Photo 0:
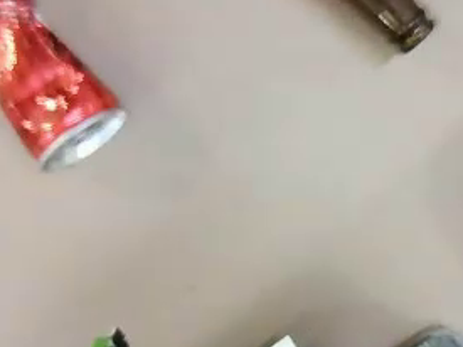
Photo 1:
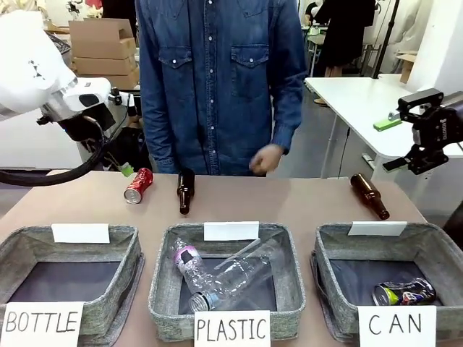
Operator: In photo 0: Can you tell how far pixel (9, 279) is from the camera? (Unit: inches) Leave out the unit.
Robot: 12.7
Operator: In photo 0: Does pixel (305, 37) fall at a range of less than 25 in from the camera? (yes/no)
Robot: yes
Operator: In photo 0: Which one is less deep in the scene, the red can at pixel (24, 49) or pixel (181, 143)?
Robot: red can at pixel (24, 49)
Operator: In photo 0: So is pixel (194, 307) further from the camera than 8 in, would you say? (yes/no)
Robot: yes
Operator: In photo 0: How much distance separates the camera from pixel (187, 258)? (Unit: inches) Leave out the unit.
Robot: 12.8
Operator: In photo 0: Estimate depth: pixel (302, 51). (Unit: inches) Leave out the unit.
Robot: 12.8
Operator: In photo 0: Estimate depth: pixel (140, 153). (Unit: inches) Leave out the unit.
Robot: 12.8
